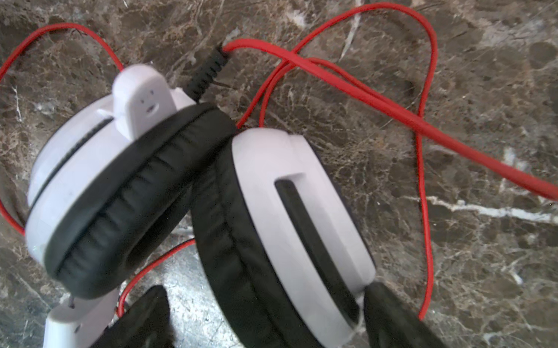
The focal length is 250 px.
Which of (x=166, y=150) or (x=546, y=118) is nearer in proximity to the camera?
(x=166, y=150)

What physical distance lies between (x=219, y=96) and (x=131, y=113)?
4.04 inches

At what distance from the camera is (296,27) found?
16.5 centimetres

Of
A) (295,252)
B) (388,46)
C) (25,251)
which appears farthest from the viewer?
(25,251)

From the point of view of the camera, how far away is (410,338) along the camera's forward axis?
70 millimetres

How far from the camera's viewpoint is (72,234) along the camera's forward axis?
0.264 ft

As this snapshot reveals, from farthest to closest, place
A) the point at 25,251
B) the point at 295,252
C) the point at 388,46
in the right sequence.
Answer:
the point at 25,251, the point at 388,46, the point at 295,252

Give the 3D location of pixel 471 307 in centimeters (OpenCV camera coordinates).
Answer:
(12.8, 8.3, 18.3)

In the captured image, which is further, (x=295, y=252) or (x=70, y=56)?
(x=70, y=56)

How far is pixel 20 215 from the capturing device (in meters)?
0.185

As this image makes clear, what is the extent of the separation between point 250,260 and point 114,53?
0.576 feet

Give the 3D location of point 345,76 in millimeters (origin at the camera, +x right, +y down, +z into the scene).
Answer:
(44, -61, 165)

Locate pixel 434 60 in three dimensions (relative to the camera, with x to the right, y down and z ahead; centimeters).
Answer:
(9.9, -6.8, 16.2)

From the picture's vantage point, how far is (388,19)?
0.537 ft

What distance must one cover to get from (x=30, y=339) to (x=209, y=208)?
227 millimetres

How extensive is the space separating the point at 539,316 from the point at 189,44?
291 mm

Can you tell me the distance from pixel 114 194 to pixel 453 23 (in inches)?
8.32

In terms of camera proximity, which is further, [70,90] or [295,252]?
[70,90]

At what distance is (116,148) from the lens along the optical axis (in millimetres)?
82

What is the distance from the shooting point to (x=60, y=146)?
0.287 feet

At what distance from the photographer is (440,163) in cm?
17.3

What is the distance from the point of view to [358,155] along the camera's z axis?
17.4cm

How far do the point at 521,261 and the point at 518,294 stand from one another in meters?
0.020
